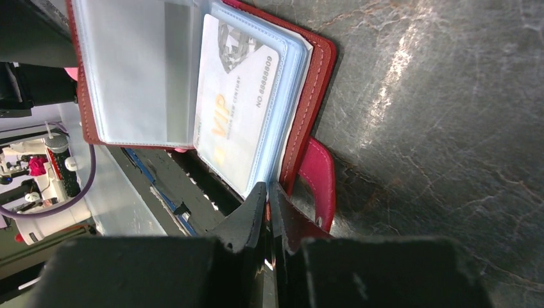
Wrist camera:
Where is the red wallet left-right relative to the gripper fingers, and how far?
right: 0.7 in
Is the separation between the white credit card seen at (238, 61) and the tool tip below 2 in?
no
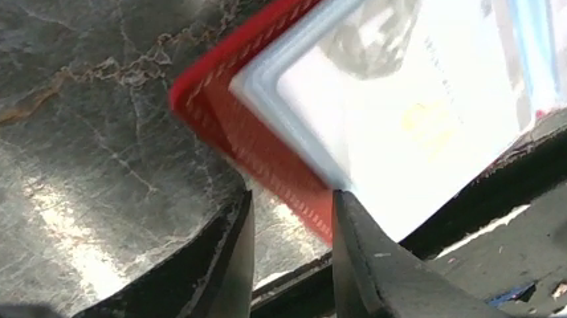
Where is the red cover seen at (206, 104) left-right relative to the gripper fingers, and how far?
left: 0.7 in
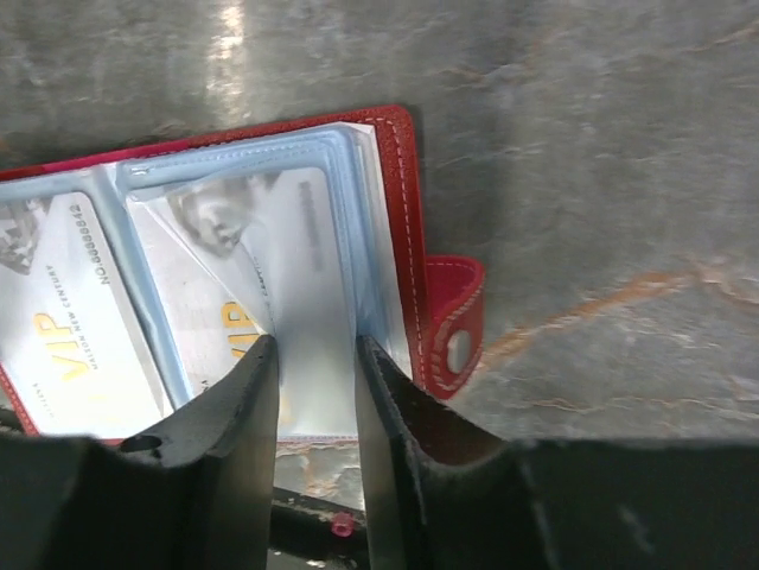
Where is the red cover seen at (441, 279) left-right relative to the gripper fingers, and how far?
right: 1.3 in
